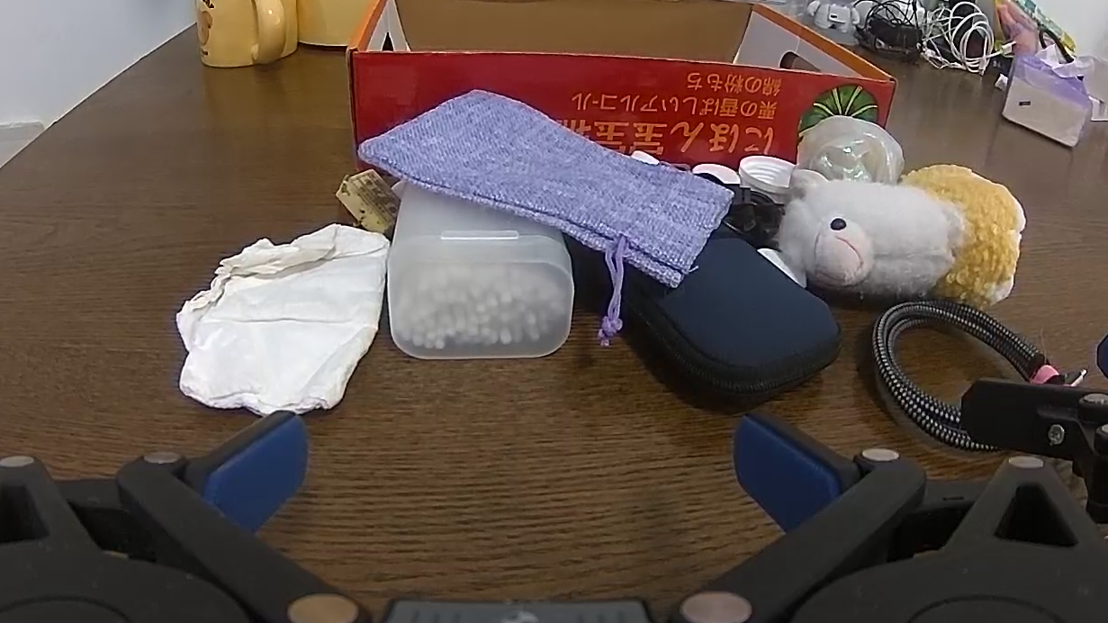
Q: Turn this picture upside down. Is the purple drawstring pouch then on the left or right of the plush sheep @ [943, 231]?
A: right
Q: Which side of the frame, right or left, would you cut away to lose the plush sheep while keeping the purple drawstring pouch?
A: right
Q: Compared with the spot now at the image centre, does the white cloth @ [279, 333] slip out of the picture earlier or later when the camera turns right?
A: earlier
